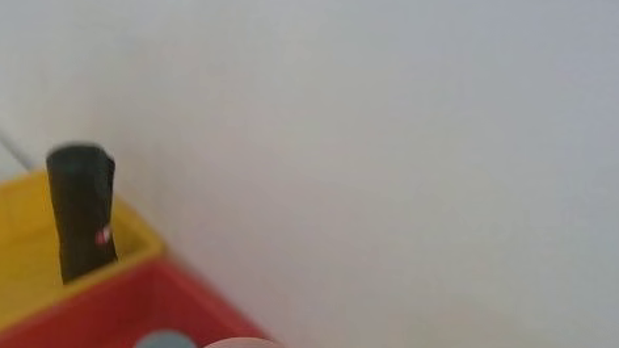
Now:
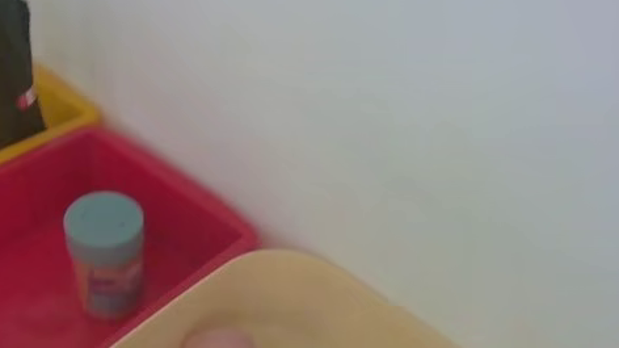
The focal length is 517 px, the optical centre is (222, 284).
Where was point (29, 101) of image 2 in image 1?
[105, 239]
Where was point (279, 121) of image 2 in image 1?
[327, 286]
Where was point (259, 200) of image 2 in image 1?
[303, 345]
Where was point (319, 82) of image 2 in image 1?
[365, 264]
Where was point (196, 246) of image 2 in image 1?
out of view
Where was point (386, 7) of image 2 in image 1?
[426, 222]
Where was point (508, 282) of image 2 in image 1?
out of view
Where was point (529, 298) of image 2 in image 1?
out of view
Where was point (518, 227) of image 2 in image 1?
out of view
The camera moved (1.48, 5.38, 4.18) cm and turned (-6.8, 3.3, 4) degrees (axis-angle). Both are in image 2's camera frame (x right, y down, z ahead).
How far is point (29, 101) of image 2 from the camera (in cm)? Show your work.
Same point in image 1: (105, 239)
Lens distortion: small
Without the rotation = (105, 239) rotated by (6.8, -3.3, -4) degrees = (66, 185)
Parallax in y = 185 - 101 = 84 px
Pixels from centre = 185 - 284 = -99 px
Depth = (focal length * move down - pixels from centre * move ahead) / parallax = (517 * 5.38 - (-99) * 4.18) / 84 = (2781.46 - (-413.82)) / 84 = 3195.28 / 84 = 38.0 cm
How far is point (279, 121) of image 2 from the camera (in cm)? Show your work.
Same point in image 1: (327, 286)
Lens distortion: small
Without the rotation = (327, 286) rotated by (6.8, -3.3, -4) degrees = (295, 218)
Parallax in y = 218 - 121 = 97 px
Pixels from centre = 218 - 284 = -66 px
Depth = (focal length * move down - pixels from centre * move ahead) / parallax = (517 * 5.38 - (-66) * 4.18) / 97 = (2781.46 - (-275.88)) / 97 = 3057.34 / 97 = 31.5 cm
